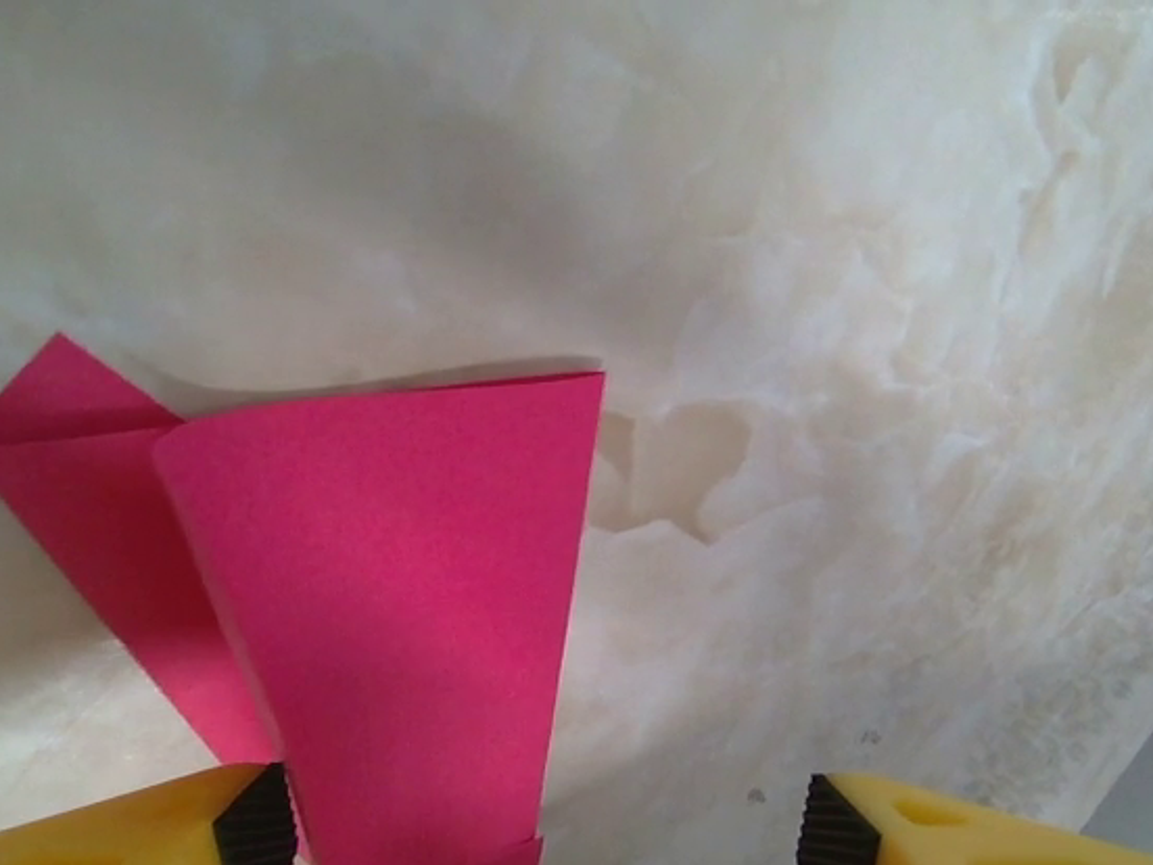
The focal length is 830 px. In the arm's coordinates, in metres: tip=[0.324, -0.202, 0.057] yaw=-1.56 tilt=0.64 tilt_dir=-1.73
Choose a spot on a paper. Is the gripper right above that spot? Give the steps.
Paper: pixel (381, 544)
Spot straight below the gripper: (389, 623)
Offset right in the image: about 0.000 m
Offset up in the image: about 0.013 m
Image right, in the arm's axes = (cos(yaw), sin(yaw)) = (cos(-1.56), sin(-1.56)) = (0.011, -1.000)
Image up, in the arm's axes = (-sin(yaw), cos(yaw)) = (1.000, 0.011)
Move = offset right * image right + offset up * image up = 0.000 * (0.011, -1.000) + 0.013 * (1.000, 0.011) = (0.013, 0.000) m
New position = tip + move = (0.324, -0.202) + (0.013, 0.000) = (0.337, -0.202) m
Distance to move = sqrt(0.013^2 + 0.000^2) = 0.013 m
Lined up (within 0.02 m)? 0.013 < 0.02, so yes
